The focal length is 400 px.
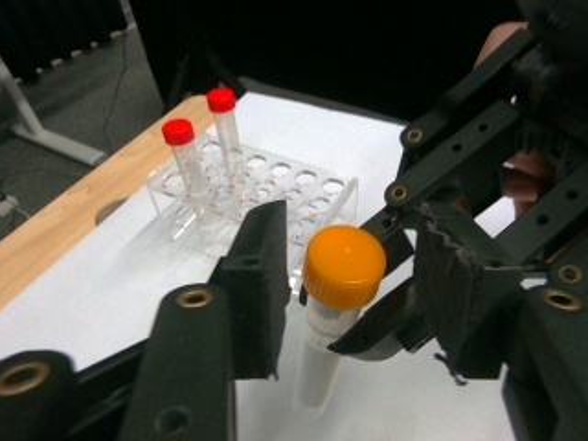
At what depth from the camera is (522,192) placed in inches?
6.60

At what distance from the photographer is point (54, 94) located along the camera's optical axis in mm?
1952

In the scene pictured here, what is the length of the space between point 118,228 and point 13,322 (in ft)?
0.370

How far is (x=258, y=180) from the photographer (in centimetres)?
32.3

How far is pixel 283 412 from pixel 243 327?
215 mm

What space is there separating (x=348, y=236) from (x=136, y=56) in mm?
2444

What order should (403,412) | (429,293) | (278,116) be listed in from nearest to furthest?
(429,293) < (403,412) < (278,116)

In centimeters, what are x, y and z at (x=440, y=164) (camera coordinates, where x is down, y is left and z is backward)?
(-1.9, -4.8, -12.9)

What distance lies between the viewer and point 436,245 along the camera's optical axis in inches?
3.22

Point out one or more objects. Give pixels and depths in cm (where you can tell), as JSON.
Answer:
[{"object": "orange-capped tube", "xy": [331, 311], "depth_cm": 10.9}, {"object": "clear plastic rack", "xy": [283, 188]}]

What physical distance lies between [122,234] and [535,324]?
386 millimetres

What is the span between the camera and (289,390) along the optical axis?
0.901 feet

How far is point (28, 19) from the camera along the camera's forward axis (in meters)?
1.972

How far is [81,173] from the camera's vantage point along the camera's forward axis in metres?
1.513

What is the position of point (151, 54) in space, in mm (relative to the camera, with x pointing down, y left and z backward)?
(-589, 502, -1438)

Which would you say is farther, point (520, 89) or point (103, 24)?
point (103, 24)

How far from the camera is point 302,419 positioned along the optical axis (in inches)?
10.26

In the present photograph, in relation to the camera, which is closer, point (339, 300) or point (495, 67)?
point (339, 300)
